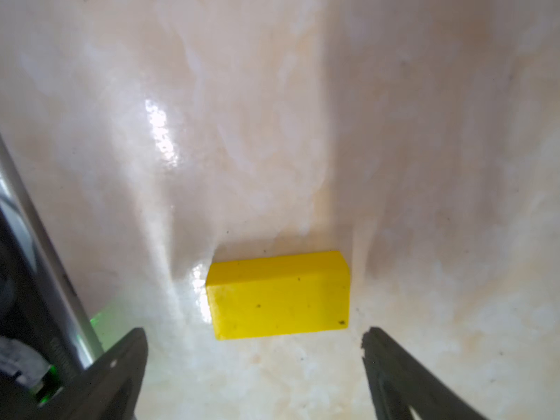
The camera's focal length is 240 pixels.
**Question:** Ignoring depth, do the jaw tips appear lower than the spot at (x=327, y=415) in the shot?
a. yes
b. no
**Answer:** b.

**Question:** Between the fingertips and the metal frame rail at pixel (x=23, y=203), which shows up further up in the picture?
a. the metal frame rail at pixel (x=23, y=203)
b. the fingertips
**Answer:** a.

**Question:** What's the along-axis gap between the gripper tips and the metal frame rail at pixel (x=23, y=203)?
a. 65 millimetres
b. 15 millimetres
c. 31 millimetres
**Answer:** c.

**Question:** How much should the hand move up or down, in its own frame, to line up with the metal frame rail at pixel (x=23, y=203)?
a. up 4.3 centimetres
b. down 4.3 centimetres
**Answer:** a.

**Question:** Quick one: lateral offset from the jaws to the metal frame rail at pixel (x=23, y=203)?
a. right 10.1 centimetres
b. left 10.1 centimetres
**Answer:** b.

